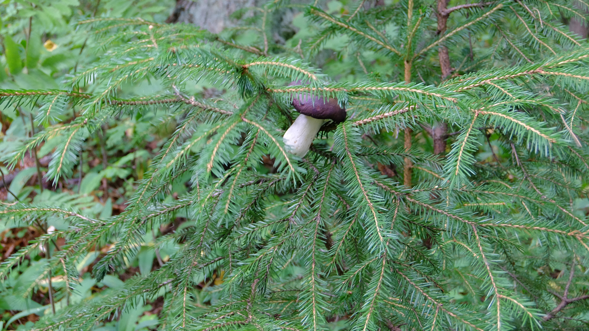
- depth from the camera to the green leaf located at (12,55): 86.3 centimeters
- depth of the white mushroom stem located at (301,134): 50.5 centimeters
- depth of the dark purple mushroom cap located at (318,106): 48.0 centimeters
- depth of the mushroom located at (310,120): 50.6 centimeters
